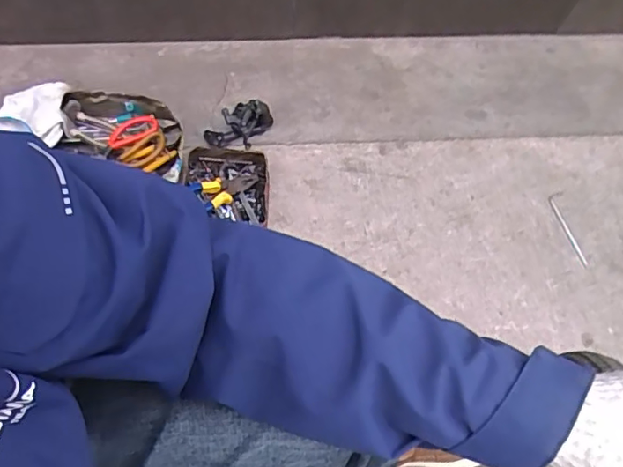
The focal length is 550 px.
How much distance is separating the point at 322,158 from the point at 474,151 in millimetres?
292

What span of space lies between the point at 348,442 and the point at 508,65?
1026 mm

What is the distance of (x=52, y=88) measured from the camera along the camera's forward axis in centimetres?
98.6

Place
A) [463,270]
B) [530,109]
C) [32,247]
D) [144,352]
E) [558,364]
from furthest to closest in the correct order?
[530,109], [463,270], [558,364], [144,352], [32,247]

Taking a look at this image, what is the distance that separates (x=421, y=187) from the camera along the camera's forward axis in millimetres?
1063

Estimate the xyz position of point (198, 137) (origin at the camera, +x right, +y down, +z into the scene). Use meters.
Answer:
(-0.221, -0.185, 1.059)

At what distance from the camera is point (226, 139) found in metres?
1.059

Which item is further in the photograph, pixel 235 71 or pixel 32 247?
pixel 235 71

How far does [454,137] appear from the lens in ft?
3.629

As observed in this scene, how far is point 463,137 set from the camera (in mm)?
1108

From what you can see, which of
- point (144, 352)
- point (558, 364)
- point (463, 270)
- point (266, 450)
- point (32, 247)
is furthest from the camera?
point (463, 270)

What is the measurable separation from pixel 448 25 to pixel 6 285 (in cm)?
114.0

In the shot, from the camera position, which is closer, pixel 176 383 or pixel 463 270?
pixel 176 383

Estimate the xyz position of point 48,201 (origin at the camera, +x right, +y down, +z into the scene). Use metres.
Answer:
(-0.126, -0.016, 0.252)

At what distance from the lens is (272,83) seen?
3.787 ft

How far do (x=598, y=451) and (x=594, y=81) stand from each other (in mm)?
1049

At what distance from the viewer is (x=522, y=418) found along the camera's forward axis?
12.30 inches

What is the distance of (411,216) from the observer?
1.043m

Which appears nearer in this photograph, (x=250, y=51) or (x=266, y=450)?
(x=266, y=450)

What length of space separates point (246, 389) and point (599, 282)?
87.4cm

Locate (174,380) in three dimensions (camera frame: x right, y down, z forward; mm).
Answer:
(-84, 91, 324)

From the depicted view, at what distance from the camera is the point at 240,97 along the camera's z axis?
3.759 feet

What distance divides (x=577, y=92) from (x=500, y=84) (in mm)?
152
